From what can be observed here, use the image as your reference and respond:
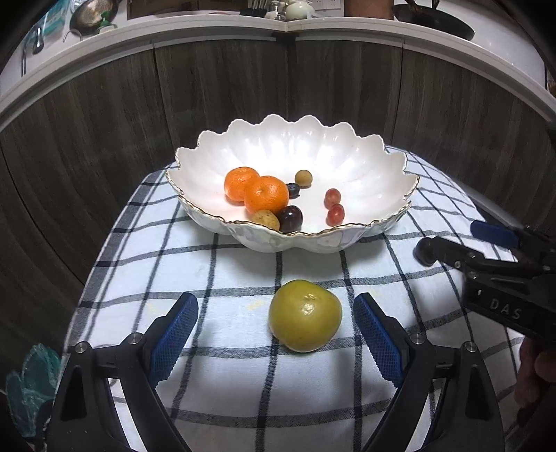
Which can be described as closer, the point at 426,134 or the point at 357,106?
the point at 426,134

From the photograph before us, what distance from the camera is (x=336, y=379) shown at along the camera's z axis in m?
0.12

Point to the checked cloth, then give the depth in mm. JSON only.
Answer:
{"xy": [243, 382], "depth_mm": 118}

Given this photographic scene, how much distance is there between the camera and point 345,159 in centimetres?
30.1

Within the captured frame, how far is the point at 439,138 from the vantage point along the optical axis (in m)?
0.38

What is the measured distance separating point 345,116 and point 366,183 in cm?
41.9

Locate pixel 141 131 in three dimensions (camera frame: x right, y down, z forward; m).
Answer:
(-0.298, -0.236, 0.367)

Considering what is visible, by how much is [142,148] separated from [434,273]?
1.864ft

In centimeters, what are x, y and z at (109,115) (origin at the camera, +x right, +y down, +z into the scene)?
(-34.2, -25.1, 28.8)

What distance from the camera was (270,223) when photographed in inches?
7.33

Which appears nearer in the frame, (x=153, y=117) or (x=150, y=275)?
(x=150, y=275)

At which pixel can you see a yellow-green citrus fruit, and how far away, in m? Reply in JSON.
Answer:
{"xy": [304, 315], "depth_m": 0.115}

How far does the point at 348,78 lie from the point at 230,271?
0.61m

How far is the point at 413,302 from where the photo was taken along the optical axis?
154 mm

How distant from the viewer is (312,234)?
0.445 feet

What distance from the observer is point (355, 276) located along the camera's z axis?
0.18 meters

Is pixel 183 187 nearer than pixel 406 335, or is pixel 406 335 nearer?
pixel 406 335

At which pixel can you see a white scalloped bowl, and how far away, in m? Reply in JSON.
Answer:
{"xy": [365, 163], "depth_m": 0.277}

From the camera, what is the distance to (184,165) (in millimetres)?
227

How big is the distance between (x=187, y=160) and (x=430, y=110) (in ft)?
1.85
